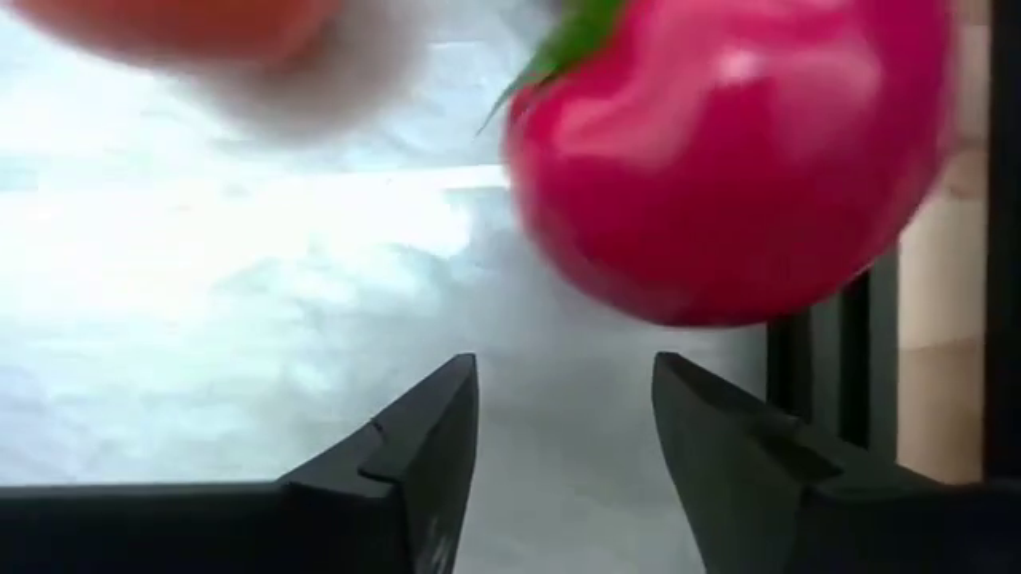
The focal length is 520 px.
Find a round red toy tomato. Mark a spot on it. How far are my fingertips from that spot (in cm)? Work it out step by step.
Where the fingertips would meet: pixel (566, 378), depth ≈ 10.9 cm
Round red toy tomato: pixel (728, 137), depth ≈ 6.3 cm
Forward = object depth - fingertip depth = 6.3 - 10.9 = -4.6 cm
Right of the fingertips ≈ 1.5 cm
Down from the fingertips ≈ -3.7 cm
Straight-line distance = √(forward² + right² + down²) = √((-4.6)² + 1.5² + (-3.7)²) = 6.1 cm
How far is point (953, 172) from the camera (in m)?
0.124
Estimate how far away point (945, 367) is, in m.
0.121
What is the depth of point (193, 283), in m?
0.135
